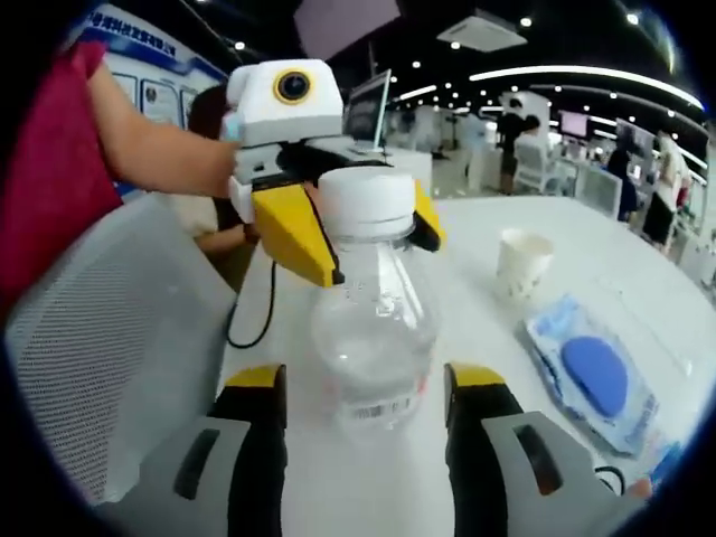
Need to know how much deeper the surface at x=425, y=399 is than the surface at x=263, y=194. Round it.
=> around 9cm
Compare the surface at x=263, y=106 with the surface at x=275, y=251: which one is closer to the camera?
=> the surface at x=275, y=251
As seen in the photo, which lies farther from the camera: the surface at x=355, y=248 or the surface at x=463, y=85?
=> the surface at x=463, y=85
Along the viewing direction, how far away is the surface at x=351, y=451? Round it.
=> around 13cm
